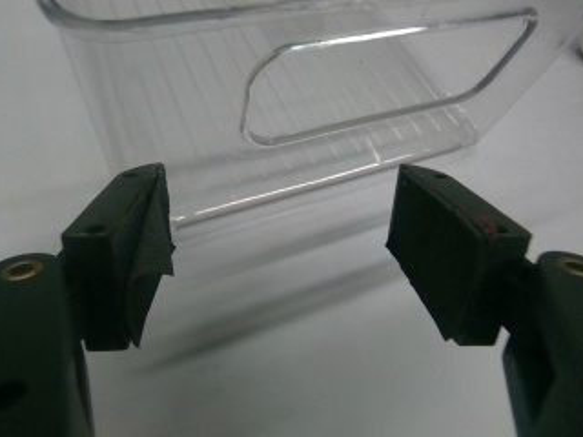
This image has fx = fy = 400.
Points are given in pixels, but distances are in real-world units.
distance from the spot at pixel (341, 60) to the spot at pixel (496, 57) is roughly 90 mm
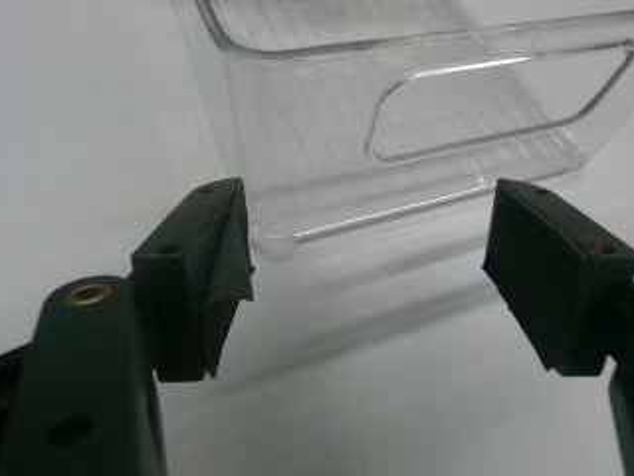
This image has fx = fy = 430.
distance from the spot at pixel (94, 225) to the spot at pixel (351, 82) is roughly 104 mm
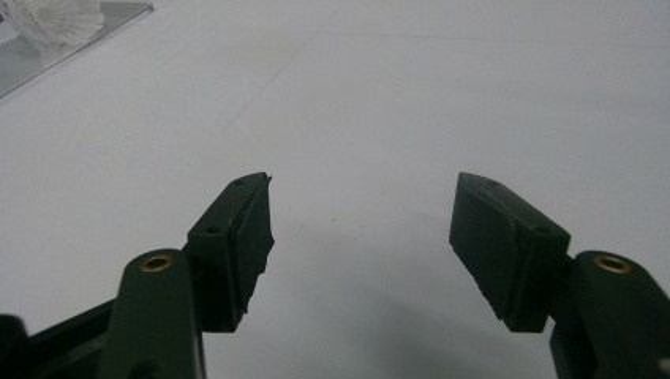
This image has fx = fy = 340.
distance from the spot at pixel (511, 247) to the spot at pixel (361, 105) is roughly 156 mm
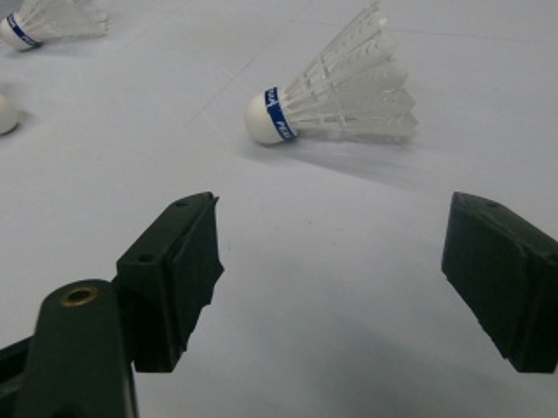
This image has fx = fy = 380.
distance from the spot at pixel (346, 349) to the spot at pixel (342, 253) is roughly 38 mm
